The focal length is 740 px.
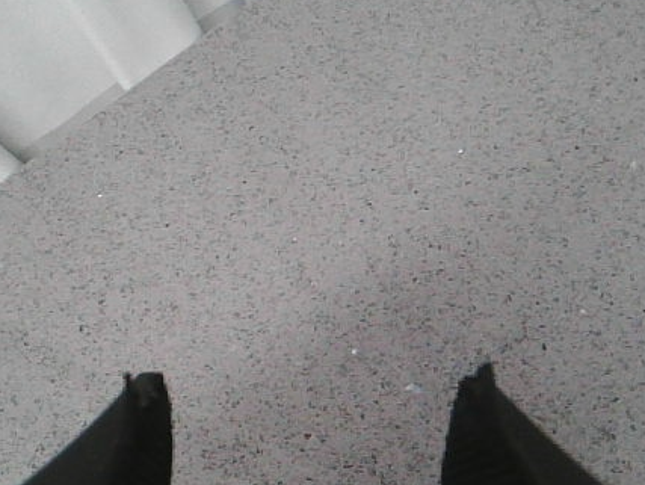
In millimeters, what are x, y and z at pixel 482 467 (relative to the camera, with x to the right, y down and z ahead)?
(21, 29, 98)

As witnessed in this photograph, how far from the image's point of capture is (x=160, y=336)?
444 millimetres

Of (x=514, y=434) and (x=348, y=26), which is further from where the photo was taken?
(x=348, y=26)

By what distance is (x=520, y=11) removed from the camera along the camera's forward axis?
49.2 cm

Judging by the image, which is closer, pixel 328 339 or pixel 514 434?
pixel 514 434

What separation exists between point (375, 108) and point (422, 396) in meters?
0.189

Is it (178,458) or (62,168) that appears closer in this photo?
(178,458)

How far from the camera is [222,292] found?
44.8cm

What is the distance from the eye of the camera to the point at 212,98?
509mm

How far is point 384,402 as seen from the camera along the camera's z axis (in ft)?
1.326

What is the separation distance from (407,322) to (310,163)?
4.83 inches

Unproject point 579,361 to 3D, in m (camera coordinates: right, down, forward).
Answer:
(0.134, 0.062, 0.394)

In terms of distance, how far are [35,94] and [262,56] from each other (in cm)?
15.4

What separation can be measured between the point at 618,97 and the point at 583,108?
2.1 centimetres

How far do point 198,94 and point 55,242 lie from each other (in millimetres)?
138

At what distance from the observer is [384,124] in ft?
1.560

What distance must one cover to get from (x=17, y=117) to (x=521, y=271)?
0.346 m

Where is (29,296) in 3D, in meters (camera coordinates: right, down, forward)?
(-0.185, 0.034, 0.472)

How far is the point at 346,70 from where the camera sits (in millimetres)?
499

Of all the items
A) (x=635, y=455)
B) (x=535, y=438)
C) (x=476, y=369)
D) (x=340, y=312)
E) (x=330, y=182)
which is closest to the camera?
(x=535, y=438)

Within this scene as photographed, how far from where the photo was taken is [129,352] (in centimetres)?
44.4

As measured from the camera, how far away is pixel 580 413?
0.384 metres

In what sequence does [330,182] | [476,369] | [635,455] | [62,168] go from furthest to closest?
[62,168] > [330,182] > [476,369] > [635,455]
